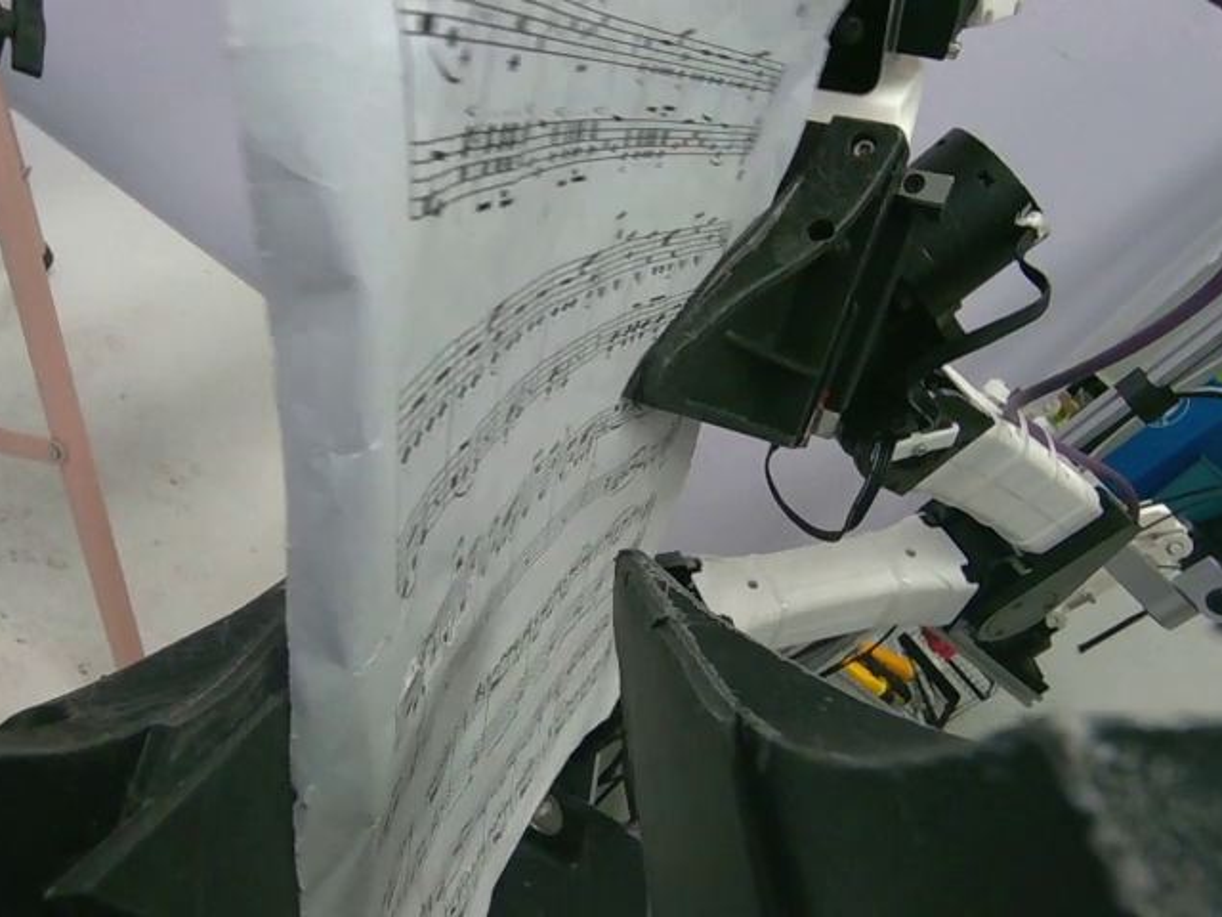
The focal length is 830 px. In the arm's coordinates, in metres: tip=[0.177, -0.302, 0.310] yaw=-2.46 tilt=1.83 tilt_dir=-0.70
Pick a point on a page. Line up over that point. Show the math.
Page: pixel (476, 440)
Spot straight below the gripper: (488, 562)
Offset right in the picture ~ -0.019 m
Offset up in the picture ~ -0.013 m (measured parallel to the ground, though from here the point appears above the landing spot)
Picture right, in the arm's axes = (cos(yaw), sin(yaw)) = (cos(-2.46), sin(-2.46)) = (-0.777, -0.630)
Picture up, in the arm's axes = (-sin(yaw), cos(yaw)) = (0.630, -0.777)
Move = offset right * picture right + offset up * picture up = -0.019 * (-0.777, -0.630) + (-0.013) * (0.630, -0.777) = (0.007, 0.022) m
Goal = tip + move = (0.177, -0.302) + (0.007, 0.022) = (0.184, -0.280) m
Length of the move = sqrt(0.007**2 + 0.022**2) = 0.023 m
Lined up before moving (within 0.02 m)? 0.023 >= 0.02, so no
